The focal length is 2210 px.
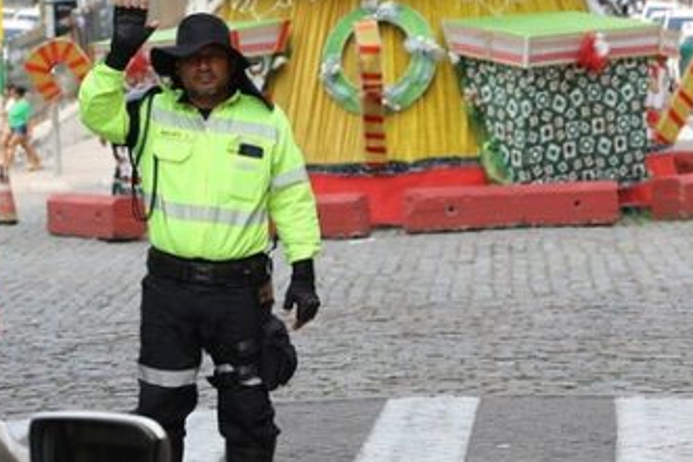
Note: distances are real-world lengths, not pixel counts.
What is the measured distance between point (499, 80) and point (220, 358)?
14881mm

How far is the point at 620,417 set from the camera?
11567mm

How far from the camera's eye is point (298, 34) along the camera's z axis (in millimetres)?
23681

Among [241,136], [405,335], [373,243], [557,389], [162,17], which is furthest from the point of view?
[162,17]

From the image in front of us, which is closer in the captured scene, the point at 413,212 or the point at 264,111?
the point at 264,111

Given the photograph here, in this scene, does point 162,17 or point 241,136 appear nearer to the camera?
point 241,136

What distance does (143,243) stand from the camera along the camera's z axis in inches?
910

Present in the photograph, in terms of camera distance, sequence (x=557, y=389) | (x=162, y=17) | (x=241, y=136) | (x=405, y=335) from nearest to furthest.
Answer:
(x=241, y=136), (x=557, y=389), (x=405, y=335), (x=162, y=17)

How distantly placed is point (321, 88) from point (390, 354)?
9650 millimetres

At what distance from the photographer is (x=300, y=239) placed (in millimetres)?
8452

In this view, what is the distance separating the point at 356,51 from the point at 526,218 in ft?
8.49

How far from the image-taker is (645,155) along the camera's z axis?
78.1 feet

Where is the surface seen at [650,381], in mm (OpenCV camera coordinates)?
(1749, 869, 12806)

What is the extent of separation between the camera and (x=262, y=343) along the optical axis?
8.31 metres

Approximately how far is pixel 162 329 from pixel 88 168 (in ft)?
88.6

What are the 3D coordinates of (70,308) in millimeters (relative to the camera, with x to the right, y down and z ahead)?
(-2174, 610, 17310)

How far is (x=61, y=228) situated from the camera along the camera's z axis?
23.6m

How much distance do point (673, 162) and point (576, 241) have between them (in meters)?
4.30

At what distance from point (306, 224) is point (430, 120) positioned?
593 inches

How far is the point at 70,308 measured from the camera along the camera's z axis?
17310 mm

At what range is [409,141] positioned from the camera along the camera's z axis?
23475 mm

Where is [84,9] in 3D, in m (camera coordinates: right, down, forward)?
(-5.84, -4.95, 49.10)

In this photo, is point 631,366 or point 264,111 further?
point 631,366
